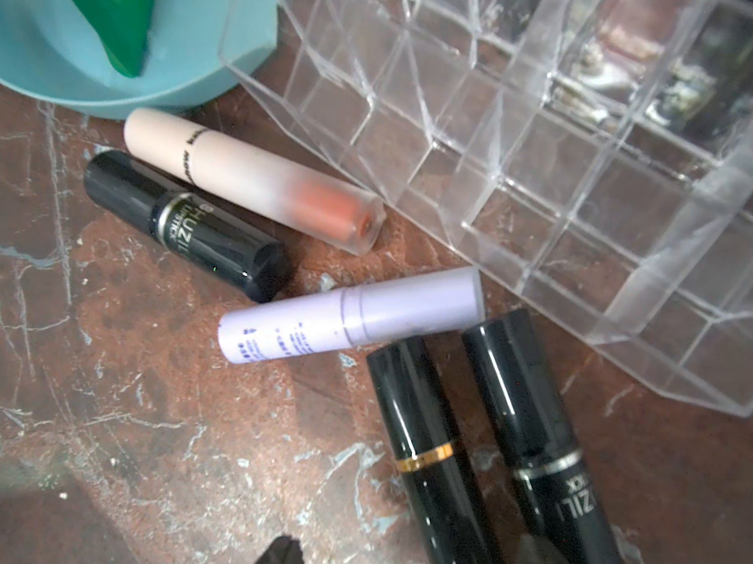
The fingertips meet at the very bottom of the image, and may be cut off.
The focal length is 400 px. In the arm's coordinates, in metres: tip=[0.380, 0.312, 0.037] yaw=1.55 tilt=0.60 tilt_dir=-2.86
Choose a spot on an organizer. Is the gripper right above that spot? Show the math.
Organizer: at (672, 159)
Going straight down, the gripper lands at: (417, 535)
Gap right in the image ≈ 0.067 m
Gap up in the image ≈ 0.091 m
Image right, in the arm's axes = (cos(yaw), sin(yaw)) = (cos(1.55), sin(1.55)) = (0.021, 1.000)
Image up, in the arm's axes = (-sin(yaw), cos(yaw)) = (-1.000, 0.021)
Move = gap right × image right + gap up × image up = 0.067 × (0.021, 1.000) + 0.091 × (-1.000, 0.021) = (-0.090, 0.069) m
New position = tip + move = (0.380, 0.312) + (-0.090, 0.069) = (0.290, 0.381) m
Distance to move = √((-0.090)² + 0.069²) = 0.113 m
Lined up (within 0.02 m)? 0.113 ≥ 0.02, so no
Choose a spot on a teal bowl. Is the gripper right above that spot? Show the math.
Teal bowl: at (12, 20)
Going straight down, the gripper lands at: (417, 535)
Gap right in the image ≈ -0.168 m
Gap up in the image ≈ 0.172 m
Image right, in the arm's axes = (cos(yaw), sin(yaw)) = (cos(1.55), sin(1.55)) = (0.021, 1.000)
Image up, in the arm's axes = (-sin(yaw), cos(yaw)) = (-1.000, 0.021)
Move = gap right × image right + gap up × image up = -0.168 × (0.021, 1.000) + 0.172 × (-1.000, 0.021) = (-0.176, -0.164) m
New position = tip + move = (0.380, 0.312) + (-0.176, -0.164) = (0.204, 0.148) m
Distance to move = √((-0.176)² + (-0.164)²) = 0.241 m
Lined up (within 0.02 m)? 0.241 ≥ 0.02, so no
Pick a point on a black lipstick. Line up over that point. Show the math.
Black lipstick: at (144, 196)
Going straight down, the gripper lands at: (417, 535)
Gap right in the image ≈ -0.090 m
Gap up in the image ≈ 0.092 m
Image right, in the arm's axes = (cos(yaw), sin(yaw)) = (cos(1.55), sin(1.55)) = (0.021, 1.000)
Image up, in the arm's axes = (-sin(yaw), cos(yaw)) = (-1.000, 0.021)
Move = gap right × image right + gap up × image up = -0.090 × (0.021, 1.000) + 0.092 × (-1.000, 0.021) = (-0.094, -0.088) m
New position = tip + move = (0.380, 0.312) + (-0.094, -0.088) = (0.286, 0.224) m
Distance to move = √((-0.094)² + (-0.088)²) = 0.129 m
Lined up to begin with (within 0.02 m)? 0.129 ≥ 0.02, so no
